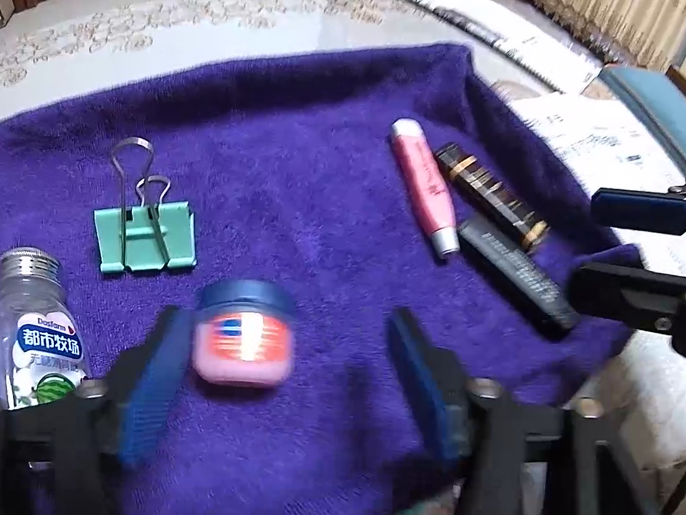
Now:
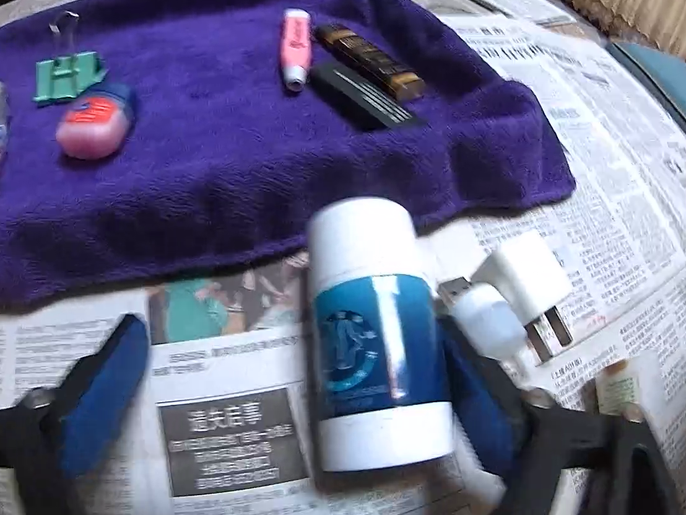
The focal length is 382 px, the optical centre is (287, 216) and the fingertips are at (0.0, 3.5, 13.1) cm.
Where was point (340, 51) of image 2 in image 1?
[466, 190]
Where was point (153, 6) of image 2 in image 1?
[220, 100]
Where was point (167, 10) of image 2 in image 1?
[236, 104]
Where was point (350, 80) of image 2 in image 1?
[499, 248]
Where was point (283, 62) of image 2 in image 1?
[425, 216]
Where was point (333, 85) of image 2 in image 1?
[480, 251]
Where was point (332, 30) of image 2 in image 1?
[451, 157]
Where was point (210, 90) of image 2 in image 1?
[350, 262]
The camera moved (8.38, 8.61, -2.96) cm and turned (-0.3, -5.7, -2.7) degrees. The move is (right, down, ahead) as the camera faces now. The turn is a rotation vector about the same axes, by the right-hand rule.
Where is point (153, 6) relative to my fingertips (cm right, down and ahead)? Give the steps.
Same point in image 1: (220, 100)
Lens distortion: too large to triangulate
Depth by eye ≈ 23.3 cm
Right of the camera ≈ -9.7 cm
Down from the camera ≈ -15.1 cm
From the fingertips = (right, down, depth) − fingertips = (-9.7, -15.1, 23.3) − (0.0, 3.5, 13.1) = (-9.7, -18.6, 10.2) cm
If I closed now, would that point be between the fingertips? no
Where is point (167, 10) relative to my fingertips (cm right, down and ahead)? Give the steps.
Same point in image 1: (236, 104)
Lens distortion: too large to triangulate
Depth by eye ≈ 23.8 cm
Right of the camera ≈ -8.7 cm
Down from the camera ≈ -14.9 cm
From the fingertips = (right, down, depth) − fingertips = (-8.7, -14.9, 23.8) − (0.0, 3.5, 13.1) = (-8.7, -18.4, 10.7) cm
If I closed now, would that point be between the fingertips? no
